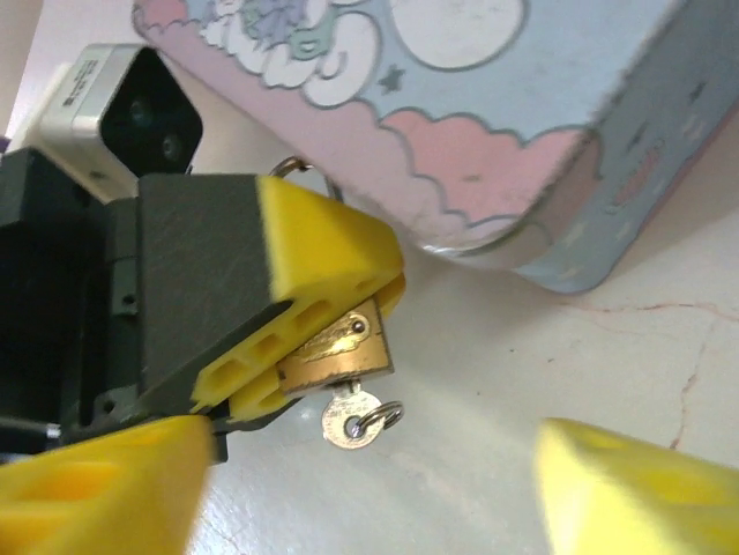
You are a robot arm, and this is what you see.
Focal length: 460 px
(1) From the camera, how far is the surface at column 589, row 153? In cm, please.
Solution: 7.1
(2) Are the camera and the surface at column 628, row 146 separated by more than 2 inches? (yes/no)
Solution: yes
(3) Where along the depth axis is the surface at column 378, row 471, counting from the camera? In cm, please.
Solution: 15.9
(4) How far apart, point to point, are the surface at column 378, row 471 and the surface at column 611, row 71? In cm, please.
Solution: 13.9
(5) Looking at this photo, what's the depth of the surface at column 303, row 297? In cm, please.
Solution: 10.0
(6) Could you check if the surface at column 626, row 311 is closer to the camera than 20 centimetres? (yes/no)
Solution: yes
